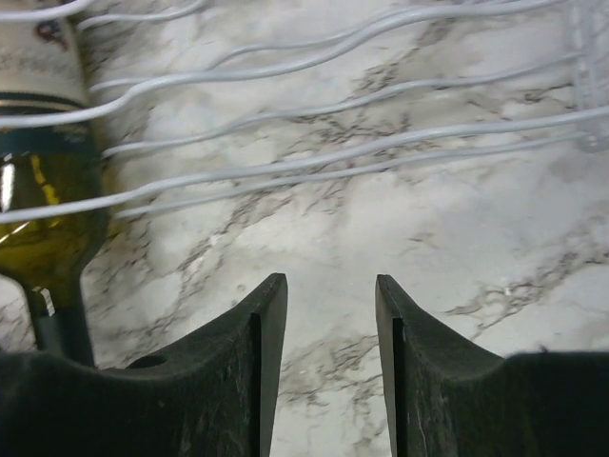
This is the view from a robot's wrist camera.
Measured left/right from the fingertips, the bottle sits 171 millimetres to the left.
